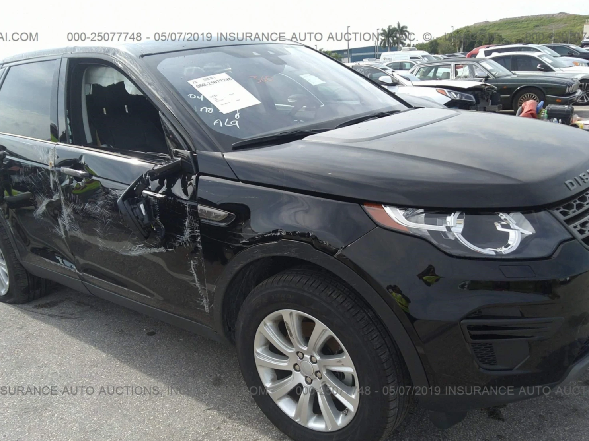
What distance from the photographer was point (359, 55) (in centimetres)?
7377

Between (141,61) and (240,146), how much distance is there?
781 mm

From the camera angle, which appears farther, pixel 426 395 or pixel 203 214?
pixel 203 214

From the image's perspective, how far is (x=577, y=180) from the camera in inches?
89.1

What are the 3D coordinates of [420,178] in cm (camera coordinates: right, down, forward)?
(46, -15, 210)

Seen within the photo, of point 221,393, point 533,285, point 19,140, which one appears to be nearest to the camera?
point 533,285

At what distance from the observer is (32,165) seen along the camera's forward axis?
3506mm

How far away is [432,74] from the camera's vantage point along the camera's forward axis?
14.4 m

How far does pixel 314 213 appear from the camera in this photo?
2.20 metres

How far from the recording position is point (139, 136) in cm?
292

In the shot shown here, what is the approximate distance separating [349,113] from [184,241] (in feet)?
3.89

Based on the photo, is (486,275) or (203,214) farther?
(203,214)

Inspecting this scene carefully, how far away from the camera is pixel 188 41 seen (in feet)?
10.8

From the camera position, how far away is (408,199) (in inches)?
80.9

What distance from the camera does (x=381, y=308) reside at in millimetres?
2056

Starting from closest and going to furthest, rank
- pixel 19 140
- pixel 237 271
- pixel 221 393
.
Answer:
pixel 237 271 → pixel 221 393 → pixel 19 140

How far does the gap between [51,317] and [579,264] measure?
359 cm

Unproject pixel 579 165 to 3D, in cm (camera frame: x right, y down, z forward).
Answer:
(118, -23, 237)

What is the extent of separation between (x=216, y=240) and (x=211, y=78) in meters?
0.93

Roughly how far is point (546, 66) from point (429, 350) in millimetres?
14983

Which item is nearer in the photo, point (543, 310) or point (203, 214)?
point (543, 310)

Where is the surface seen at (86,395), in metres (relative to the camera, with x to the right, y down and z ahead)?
(-1.17, 0.98, 3.09)

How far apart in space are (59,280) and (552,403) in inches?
119
